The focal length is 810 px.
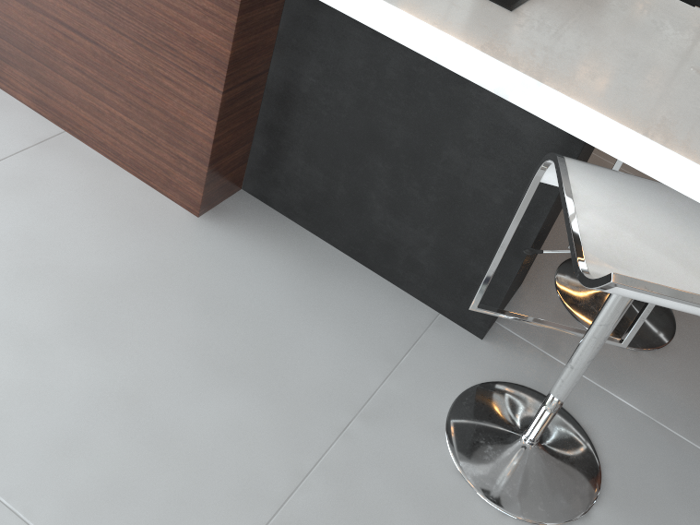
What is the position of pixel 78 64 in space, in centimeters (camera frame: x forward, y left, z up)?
(201, 67, 49)

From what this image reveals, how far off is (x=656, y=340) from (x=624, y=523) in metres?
0.60

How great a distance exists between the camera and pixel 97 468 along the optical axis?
4.92ft

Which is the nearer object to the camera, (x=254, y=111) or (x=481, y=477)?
(x=481, y=477)

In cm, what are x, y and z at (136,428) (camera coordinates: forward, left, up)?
(158, 40, -31)

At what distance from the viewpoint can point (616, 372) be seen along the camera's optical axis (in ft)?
6.66

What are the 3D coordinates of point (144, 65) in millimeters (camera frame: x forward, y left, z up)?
(1890, 482, 460)

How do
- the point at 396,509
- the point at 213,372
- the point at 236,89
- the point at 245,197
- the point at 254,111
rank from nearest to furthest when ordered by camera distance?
the point at 396,509
the point at 213,372
the point at 236,89
the point at 254,111
the point at 245,197

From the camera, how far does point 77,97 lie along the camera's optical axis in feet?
6.78

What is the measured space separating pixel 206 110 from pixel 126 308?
0.48 meters

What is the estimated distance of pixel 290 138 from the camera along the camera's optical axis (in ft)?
6.56

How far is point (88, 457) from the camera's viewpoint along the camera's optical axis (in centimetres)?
151

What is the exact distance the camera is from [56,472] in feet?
4.84

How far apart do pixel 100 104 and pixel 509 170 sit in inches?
40.8

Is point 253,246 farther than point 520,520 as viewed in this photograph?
Yes

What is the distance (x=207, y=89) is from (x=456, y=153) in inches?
22.8

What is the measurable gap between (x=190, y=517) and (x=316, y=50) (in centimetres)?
101

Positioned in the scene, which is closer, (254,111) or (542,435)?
(542,435)

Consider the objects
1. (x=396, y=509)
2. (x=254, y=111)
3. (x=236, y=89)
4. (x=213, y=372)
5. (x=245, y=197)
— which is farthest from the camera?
(x=245, y=197)

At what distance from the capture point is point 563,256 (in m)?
2.33

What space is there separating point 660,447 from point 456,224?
0.69m

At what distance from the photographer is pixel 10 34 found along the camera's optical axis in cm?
209

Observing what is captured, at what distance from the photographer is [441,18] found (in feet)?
4.78
